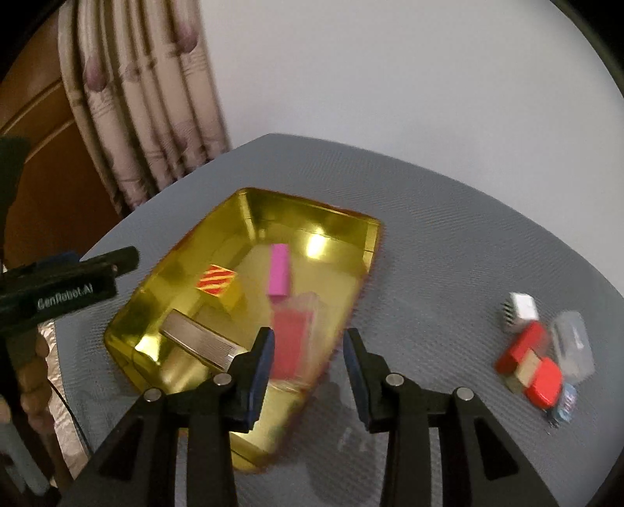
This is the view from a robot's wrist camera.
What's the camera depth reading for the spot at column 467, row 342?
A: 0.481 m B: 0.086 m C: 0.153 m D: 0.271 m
C
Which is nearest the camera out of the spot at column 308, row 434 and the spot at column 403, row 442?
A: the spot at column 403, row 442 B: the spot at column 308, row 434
A
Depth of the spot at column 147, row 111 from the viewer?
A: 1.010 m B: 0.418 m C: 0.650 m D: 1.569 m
B
